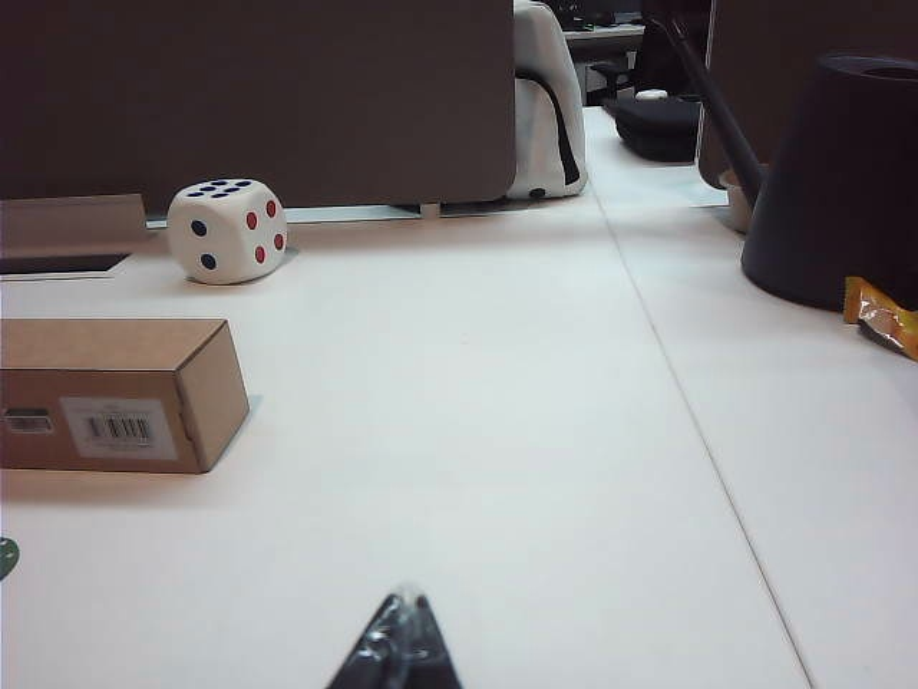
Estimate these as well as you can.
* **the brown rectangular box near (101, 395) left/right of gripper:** Left.
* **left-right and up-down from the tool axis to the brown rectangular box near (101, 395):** Left: 19 centimetres; down: 13 centimetres.
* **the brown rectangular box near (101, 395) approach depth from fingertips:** 22 centimetres.
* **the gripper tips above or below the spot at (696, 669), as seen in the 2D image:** Above.
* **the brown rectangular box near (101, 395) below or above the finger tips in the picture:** Above.
